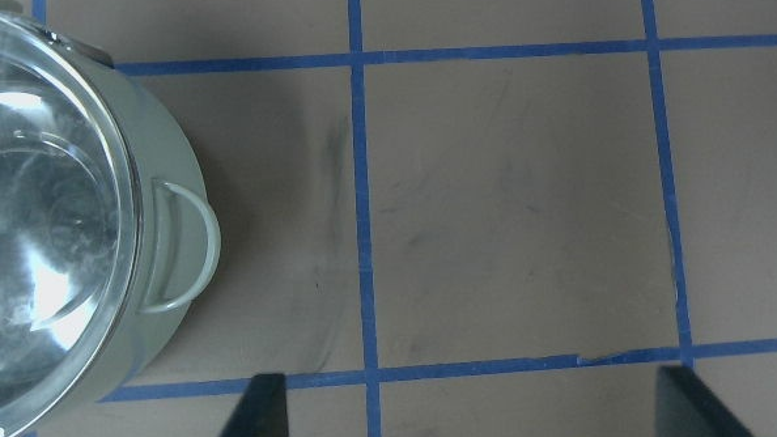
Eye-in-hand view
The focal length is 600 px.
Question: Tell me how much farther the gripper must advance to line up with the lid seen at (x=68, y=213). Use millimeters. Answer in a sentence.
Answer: Depth-wise, along the approach, the lid seen at (x=68, y=213) lies in front of the fingers by 240 mm.

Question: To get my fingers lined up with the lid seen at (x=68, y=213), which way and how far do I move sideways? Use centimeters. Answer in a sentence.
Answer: The left/right displacement of the lid seen at (x=68, y=213) relative to the tool tip is 24.6 cm left.

